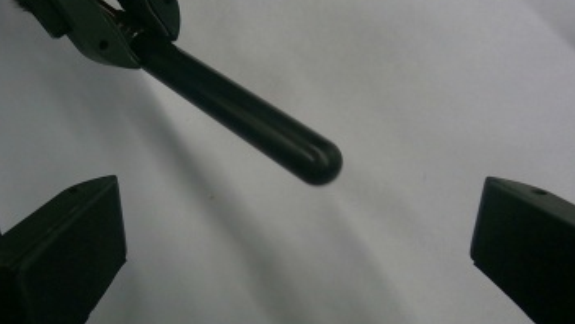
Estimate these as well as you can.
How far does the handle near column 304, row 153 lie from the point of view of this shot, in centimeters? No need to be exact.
8 cm
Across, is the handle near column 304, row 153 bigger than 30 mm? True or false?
False
